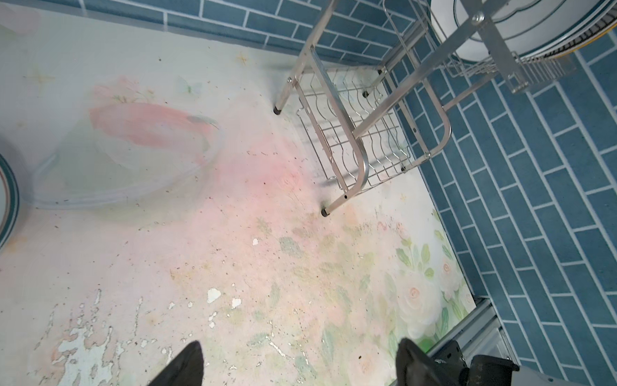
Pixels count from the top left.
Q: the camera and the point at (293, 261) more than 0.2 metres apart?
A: yes
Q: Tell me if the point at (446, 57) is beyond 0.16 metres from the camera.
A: yes
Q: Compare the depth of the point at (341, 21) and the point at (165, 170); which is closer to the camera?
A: the point at (165, 170)
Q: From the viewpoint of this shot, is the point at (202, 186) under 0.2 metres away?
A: no
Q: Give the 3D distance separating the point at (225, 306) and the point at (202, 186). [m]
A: approx. 0.176 metres
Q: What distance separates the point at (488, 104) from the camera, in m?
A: approx. 0.600 metres
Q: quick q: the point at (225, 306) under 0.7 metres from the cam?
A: yes
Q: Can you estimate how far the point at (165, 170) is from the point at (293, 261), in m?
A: approx. 0.246 metres
